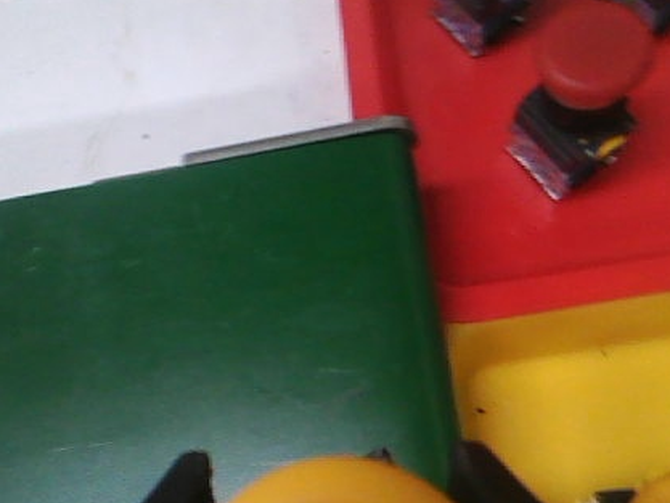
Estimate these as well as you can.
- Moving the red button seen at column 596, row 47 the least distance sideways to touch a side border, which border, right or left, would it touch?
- Right.
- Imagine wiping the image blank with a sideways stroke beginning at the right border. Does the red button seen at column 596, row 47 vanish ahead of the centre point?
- Yes.
